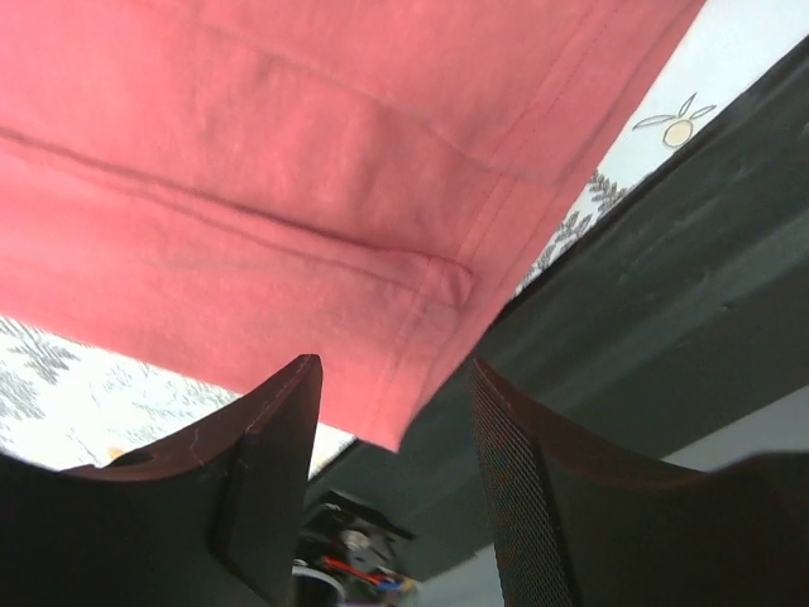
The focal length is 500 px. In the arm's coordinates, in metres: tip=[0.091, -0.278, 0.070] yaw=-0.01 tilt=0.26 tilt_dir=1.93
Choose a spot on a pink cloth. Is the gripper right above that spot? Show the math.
Pink cloth: at (248, 183)
Where the gripper would land: (405, 268)
Error right in the image: about -0.058 m
Error up in the image: about 0.032 m
Image right, in the arm's axes = (cos(yaw), sin(yaw)) = (cos(-0.01), sin(-0.01)) = (1.000, -0.010)
Image up, in the arm's axes = (-sin(yaw), cos(yaw)) = (0.010, 1.000)
Move = error right * image right + error up * image up = -0.058 * (1.000, -0.010) + 0.032 * (0.010, 1.000) = (-0.058, 0.033) m
New position = tip + move = (0.091, -0.278) + (-0.058, 0.033) = (0.033, -0.245) m
Distance to move = sqrt((-0.058)^2 + 0.033^2) = 0.067 m
Lined up (within 0.02 m)? 0.067 >= 0.02, so no
